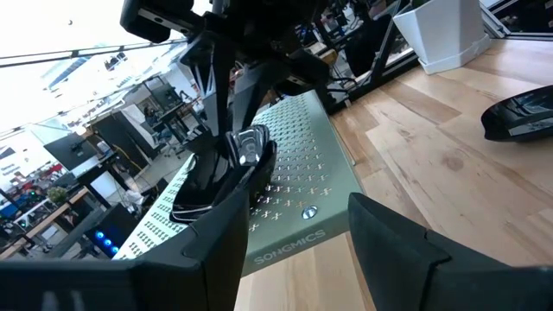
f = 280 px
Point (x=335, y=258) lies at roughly 328 mm from the camera.
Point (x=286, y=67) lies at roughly 266 mm from the camera.
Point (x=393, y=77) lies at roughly 695 mm from the camera.
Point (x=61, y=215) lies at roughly 3042 mm from the camera.
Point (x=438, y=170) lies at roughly 349 mm from the camera.
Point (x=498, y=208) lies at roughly 264 mm from the camera.
